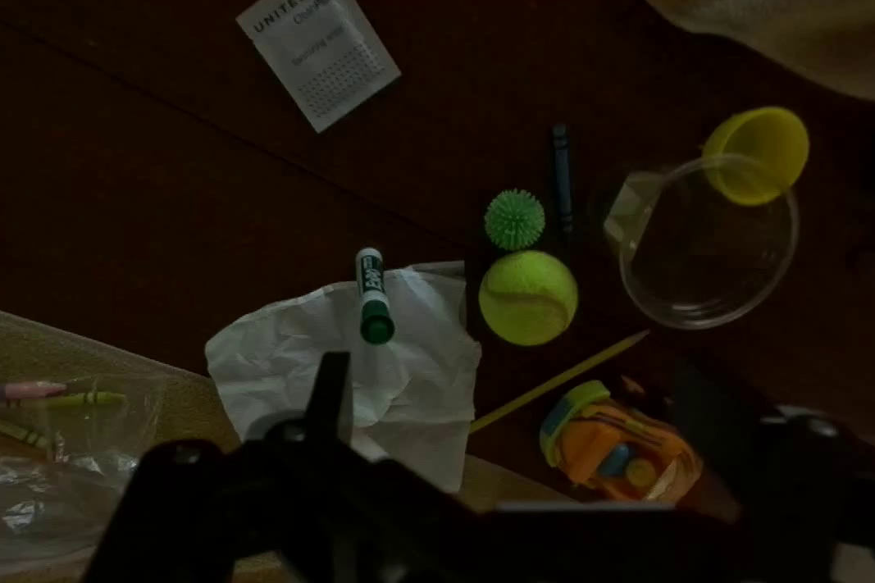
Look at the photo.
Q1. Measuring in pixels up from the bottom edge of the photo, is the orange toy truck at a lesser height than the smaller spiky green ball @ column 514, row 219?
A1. Yes

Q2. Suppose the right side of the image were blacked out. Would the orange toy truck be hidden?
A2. Yes

